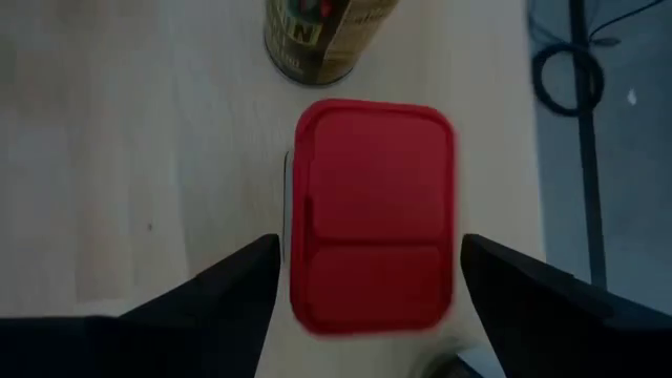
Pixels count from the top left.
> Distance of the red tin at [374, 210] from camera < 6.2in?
Yes.
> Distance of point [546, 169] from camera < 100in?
Yes.
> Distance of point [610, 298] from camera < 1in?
No.
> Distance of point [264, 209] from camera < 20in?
Yes.
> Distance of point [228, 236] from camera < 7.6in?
No.
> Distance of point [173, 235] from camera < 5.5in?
No.
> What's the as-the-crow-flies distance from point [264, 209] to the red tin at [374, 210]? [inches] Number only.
9.1
